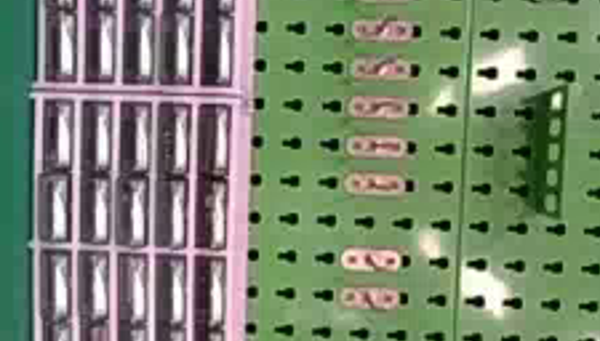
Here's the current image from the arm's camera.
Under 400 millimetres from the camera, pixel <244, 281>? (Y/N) N
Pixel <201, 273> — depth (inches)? 23.9 inches
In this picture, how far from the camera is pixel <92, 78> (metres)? 0.602 metres
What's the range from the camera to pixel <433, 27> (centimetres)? 74.7 centimetres
